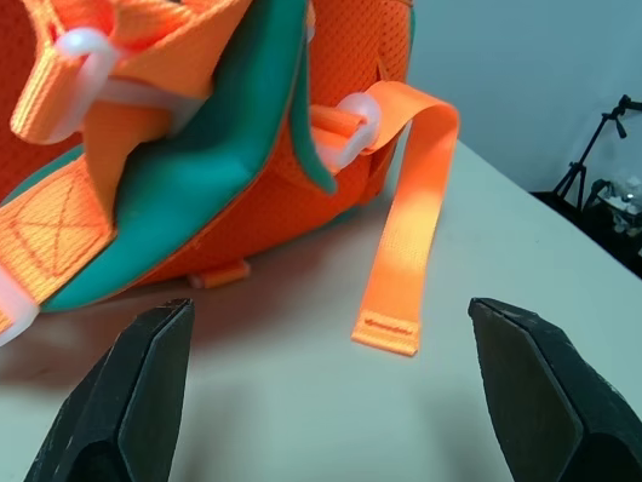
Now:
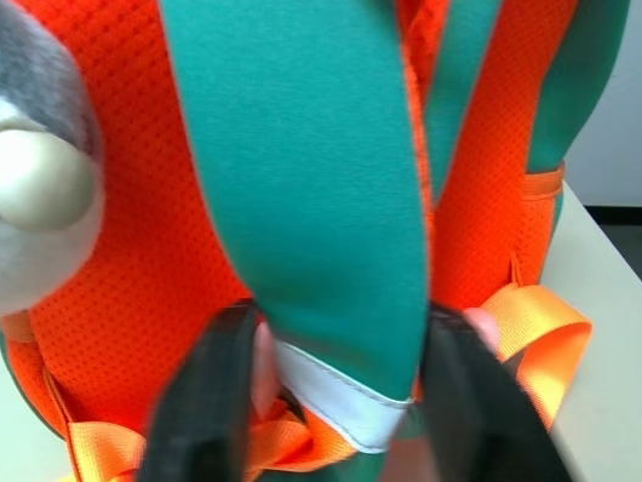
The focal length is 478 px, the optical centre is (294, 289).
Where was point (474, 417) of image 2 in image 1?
on the gripper
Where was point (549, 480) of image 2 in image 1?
on the gripper
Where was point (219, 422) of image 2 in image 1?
on the gripper
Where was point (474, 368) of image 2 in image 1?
on the gripper
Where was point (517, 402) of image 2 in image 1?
on the gripper
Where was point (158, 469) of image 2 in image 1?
on the gripper
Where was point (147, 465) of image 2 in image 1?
on the gripper
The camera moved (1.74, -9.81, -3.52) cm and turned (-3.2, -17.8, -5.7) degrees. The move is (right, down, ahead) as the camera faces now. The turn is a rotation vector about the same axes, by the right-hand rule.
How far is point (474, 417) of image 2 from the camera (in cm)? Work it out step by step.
Same point in image 1: it moves with the camera, so can't triangulate
Estimated depth ≈ 8.3 cm
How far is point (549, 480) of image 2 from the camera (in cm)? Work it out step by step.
Same point in image 1: it moves with the camera, so can't triangulate
Estimated depth ≈ 7.2 cm
